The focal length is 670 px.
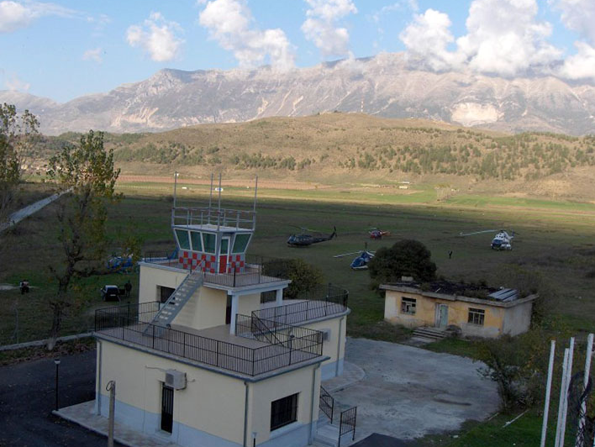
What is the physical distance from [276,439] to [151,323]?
541cm

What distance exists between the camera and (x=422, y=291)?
34773 millimetres

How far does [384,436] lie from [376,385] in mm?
5133

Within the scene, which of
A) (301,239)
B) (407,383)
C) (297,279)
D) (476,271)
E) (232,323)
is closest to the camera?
(232,323)

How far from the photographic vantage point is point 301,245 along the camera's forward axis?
66937 millimetres

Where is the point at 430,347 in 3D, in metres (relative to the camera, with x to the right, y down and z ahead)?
(6.26, 5.83, 31.49)

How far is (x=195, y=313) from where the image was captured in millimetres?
21520

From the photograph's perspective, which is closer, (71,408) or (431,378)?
(71,408)

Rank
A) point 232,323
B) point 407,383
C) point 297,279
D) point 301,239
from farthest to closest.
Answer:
point 301,239 → point 297,279 → point 407,383 → point 232,323

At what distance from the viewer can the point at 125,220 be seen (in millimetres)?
79901

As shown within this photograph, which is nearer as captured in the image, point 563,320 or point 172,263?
point 172,263

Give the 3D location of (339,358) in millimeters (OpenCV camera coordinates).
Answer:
(1651, 5248, 26060)

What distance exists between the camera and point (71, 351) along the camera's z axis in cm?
2743

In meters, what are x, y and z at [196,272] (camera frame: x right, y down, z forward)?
(-3.31, 1.61, 21.88)

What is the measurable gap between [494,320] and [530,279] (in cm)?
506

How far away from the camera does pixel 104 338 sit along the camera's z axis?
20.5m

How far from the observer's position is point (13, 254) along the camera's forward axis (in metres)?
52.7

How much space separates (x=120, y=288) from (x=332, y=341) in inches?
762

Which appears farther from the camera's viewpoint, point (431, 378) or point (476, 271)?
point (476, 271)

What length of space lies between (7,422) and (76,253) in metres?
8.84

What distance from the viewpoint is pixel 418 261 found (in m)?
41.8

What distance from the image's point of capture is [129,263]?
157 ft

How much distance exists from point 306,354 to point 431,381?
8.62 meters
